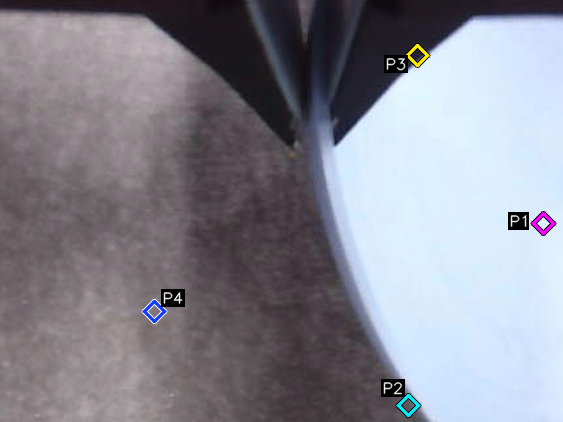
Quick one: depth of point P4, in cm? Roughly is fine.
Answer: 16
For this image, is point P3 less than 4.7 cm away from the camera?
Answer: no
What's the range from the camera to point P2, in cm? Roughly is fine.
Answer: 21
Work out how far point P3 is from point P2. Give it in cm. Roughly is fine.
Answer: 15
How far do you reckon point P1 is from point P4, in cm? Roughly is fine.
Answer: 12
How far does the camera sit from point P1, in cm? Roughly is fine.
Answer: 18
